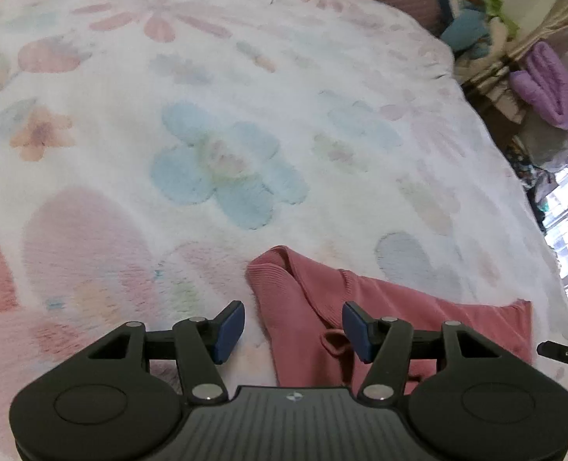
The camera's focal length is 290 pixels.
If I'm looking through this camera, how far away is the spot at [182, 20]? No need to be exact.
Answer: 0.42m
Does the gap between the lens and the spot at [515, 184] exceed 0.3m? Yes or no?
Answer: Yes
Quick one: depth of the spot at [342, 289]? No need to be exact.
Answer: 0.21m
